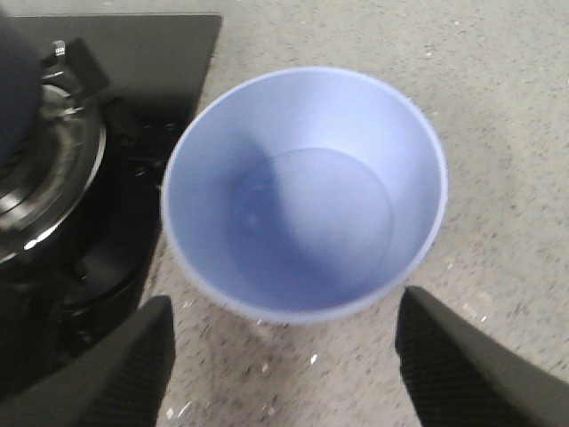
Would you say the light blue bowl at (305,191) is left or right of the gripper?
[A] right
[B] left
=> [A]
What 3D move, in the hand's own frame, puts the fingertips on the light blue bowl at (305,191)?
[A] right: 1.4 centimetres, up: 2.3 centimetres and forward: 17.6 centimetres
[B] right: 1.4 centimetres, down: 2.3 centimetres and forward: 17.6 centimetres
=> [B]
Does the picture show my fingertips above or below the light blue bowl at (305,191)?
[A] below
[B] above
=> [A]
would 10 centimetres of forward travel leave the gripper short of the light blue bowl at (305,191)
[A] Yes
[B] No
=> [A]
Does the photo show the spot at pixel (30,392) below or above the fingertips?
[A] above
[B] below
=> [B]
